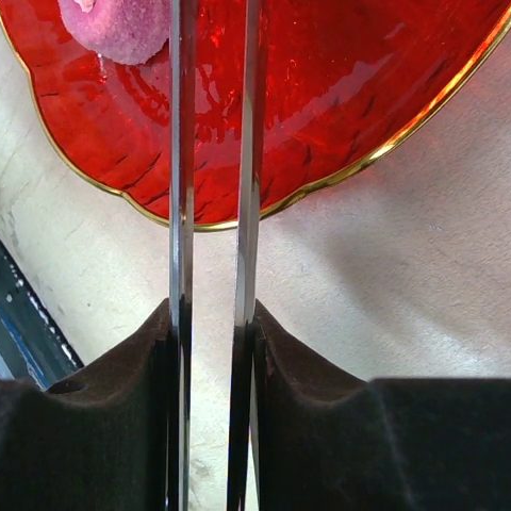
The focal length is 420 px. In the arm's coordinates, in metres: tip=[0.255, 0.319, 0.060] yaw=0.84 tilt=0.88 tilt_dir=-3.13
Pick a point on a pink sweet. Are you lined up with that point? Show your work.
Pink sweet: at (126, 31)
Spot straight below the gripper: (281, 272)
Offset right in the image ≈ -0.061 m
Offset up in the image ≈ 0.101 m
Image right, in the arm's axes = (cos(yaw), sin(yaw)) = (cos(0.84), sin(0.84)) = (0.667, 0.745)
Image up, in the arm's axes = (-sin(yaw), cos(yaw)) = (-0.745, 0.667)
Move = offset right × image right + offset up × image up = -0.061 × (0.667, 0.745) + 0.101 × (-0.745, 0.667) = (-0.116, 0.022) m
Goal = tip + move = (0.255, 0.319) + (-0.116, 0.022) = (0.139, 0.341) m
Length of the move = √((-0.116)² + 0.022²) = 0.118 m
Lined up (within 0.02 m)? 0.118 ≥ 0.02, so no
